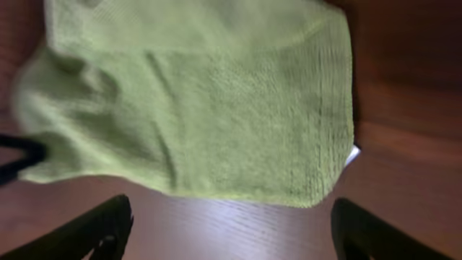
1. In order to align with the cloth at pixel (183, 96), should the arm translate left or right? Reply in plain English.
Measured against the claw, the cloth at pixel (183, 96) lies left.
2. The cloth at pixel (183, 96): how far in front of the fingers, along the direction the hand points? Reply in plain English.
Along the gripper's pointing direction, the cloth at pixel (183, 96) lies ahead of the fingertips by 12.5 cm.
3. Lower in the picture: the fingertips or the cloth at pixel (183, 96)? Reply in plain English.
In the picture, the fingertips appear lower than the cloth at pixel (183, 96).
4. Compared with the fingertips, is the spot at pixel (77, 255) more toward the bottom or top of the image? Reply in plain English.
The spot at pixel (77, 255) is nearer the bottom of the image than the fingertips.
